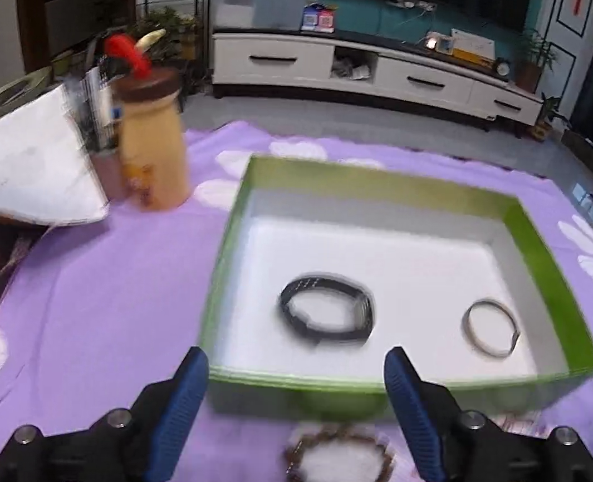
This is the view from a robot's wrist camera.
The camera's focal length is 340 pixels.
quick q: the spot at pixel column 79, row 288 farther from cam than the spot at pixel column 484, row 85?
(A) Yes (B) No

B

Camera distance of the spot at pixel column 72, row 31?
(A) 0.6 m (B) 0.3 m (C) 1.1 m (D) 2.1 m

D

How far from the spot at pixel column 488, row 30 is the spot at pixel column 68, row 314?
(A) 5.3 m (B) 2.5 m (C) 11.5 m (D) 1.1 m

B

What is the distance between the camera and the spot at pixel column 501, row 132?
(A) 3.5 m (B) 2.0 m

B

